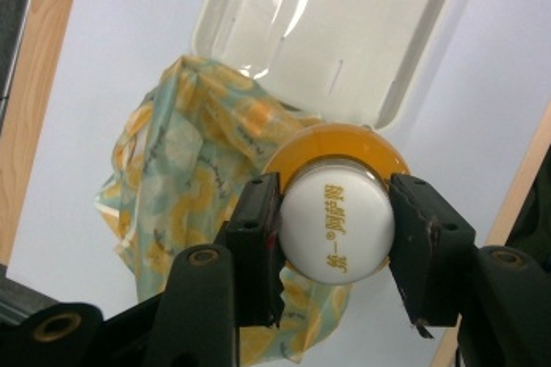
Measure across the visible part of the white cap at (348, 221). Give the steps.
Real size: about 3.0 cm
Edge pixels: (281, 221), (393, 221)
Apparent size = 393 - 281 = 112 px
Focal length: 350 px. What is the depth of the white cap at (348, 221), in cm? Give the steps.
Distance from the camera = focal length * real size / apparent size = 350 * 3.0 / 112 = 9.4 cm
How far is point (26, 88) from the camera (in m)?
0.401
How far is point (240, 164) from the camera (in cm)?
34.0
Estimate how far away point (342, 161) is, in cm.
10.2
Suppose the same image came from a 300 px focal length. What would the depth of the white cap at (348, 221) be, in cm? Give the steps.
Distance from the camera = focal length * real size / apparent size = 300 * 3.0 / 112 = 8.0 cm
